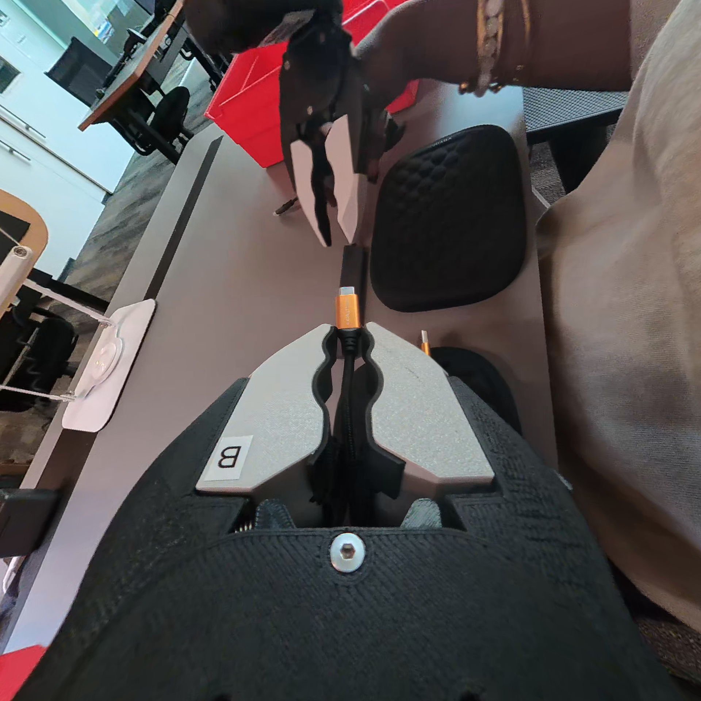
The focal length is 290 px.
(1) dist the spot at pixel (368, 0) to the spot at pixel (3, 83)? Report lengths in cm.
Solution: My estimate is 548.3cm.
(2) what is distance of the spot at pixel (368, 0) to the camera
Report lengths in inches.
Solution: Depth: 16.2in.
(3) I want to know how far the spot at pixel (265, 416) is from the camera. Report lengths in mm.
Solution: It's roughly 80mm from the lens.
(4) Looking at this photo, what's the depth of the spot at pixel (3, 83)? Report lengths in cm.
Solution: The spot at pixel (3, 83) sits about 330.4cm away.
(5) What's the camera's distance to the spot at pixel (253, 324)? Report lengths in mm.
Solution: 352mm, roughly.
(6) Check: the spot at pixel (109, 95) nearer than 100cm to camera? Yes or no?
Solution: no
